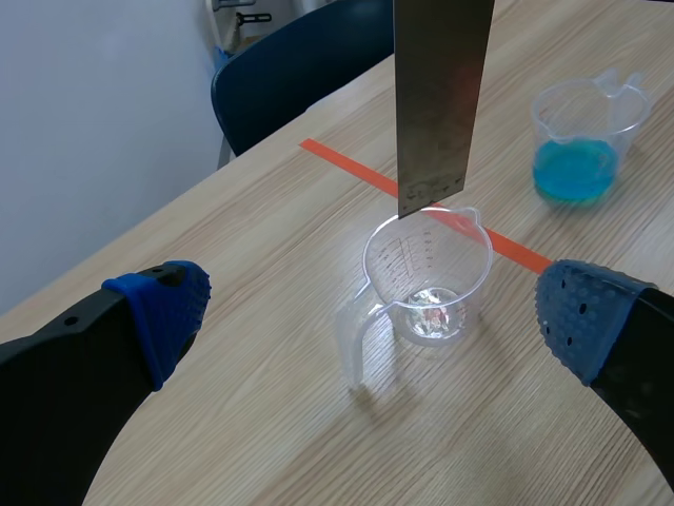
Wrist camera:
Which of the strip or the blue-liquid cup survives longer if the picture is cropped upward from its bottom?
The blue-liquid cup
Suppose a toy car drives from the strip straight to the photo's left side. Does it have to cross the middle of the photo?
Yes
